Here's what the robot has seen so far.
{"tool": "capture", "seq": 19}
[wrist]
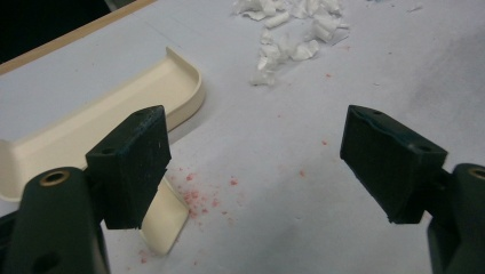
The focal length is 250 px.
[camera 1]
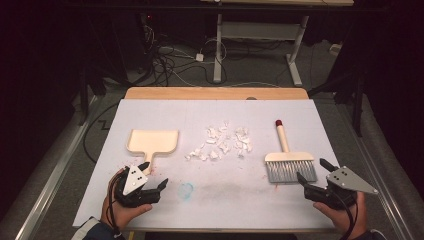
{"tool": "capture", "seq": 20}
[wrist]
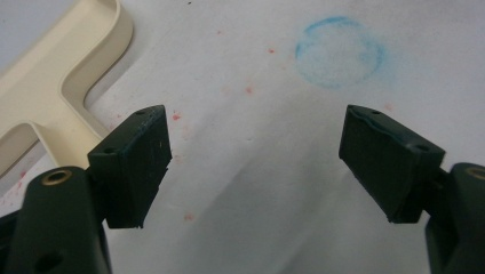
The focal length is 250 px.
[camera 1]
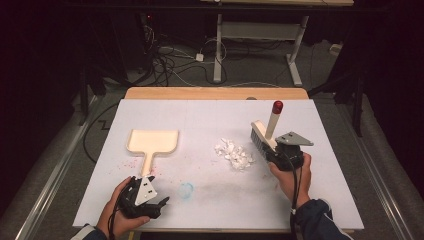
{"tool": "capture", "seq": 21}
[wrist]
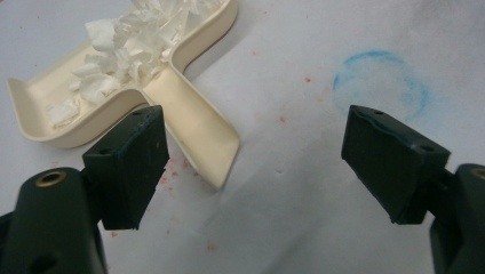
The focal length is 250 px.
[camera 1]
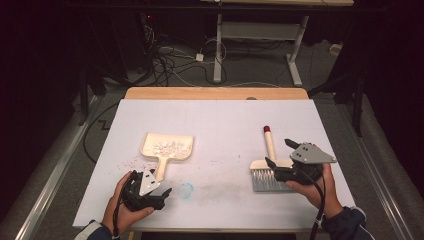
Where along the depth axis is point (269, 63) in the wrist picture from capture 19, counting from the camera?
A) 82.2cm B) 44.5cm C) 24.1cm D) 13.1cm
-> C) 24.1cm
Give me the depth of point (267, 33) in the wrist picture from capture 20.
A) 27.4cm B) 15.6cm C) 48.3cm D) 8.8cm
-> B) 15.6cm
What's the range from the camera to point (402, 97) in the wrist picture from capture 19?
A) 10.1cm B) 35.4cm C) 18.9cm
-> C) 18.9cm
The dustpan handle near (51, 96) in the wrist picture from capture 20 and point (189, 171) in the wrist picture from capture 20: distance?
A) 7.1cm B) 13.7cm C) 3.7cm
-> B) 13.7cm
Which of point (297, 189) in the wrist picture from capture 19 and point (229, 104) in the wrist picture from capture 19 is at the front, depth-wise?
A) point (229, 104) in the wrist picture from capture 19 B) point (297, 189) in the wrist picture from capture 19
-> B) point (297, 189) in the wrist picture from capture 19
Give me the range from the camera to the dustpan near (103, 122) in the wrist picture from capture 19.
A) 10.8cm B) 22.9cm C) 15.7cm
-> B) 22.9cm
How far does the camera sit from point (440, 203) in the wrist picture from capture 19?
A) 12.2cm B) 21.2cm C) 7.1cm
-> C) 7.1cm
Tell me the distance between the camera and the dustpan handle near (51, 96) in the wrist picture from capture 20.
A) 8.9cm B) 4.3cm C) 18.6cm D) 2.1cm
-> C) 18.6cm
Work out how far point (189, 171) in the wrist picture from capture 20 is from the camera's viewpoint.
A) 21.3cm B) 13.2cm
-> B) 13.2cm
